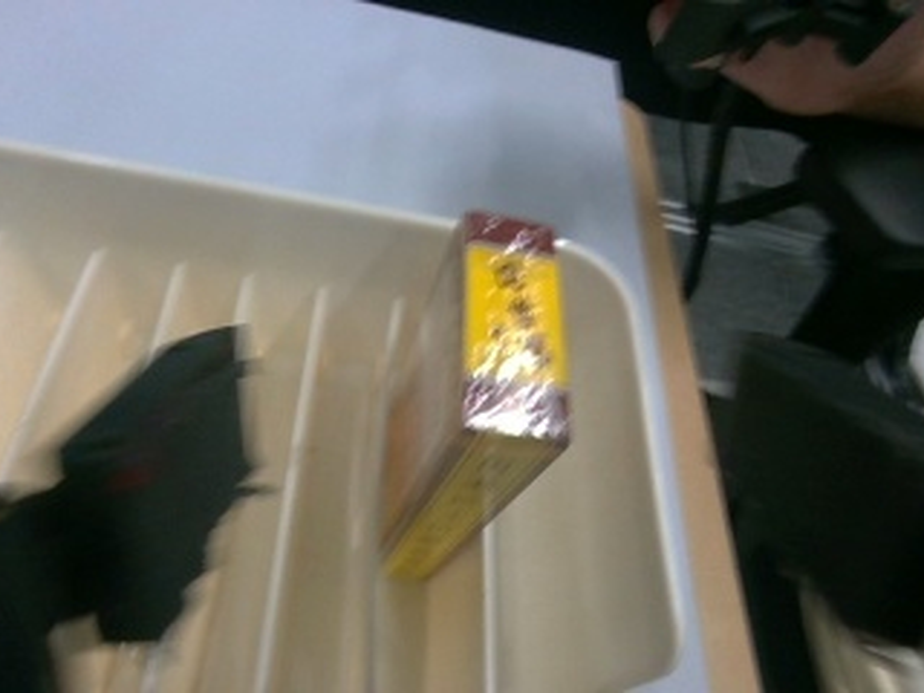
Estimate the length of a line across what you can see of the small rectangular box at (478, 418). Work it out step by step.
Physical size ≈ 8.4 cm
Endpoints: (474, 532), (487, 215)
Apparent size = sqrt((487 - 474)^2 + (532 - 215)^2) = 317 px
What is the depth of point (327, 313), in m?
0.223
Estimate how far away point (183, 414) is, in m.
0.071
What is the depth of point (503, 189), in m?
0.357
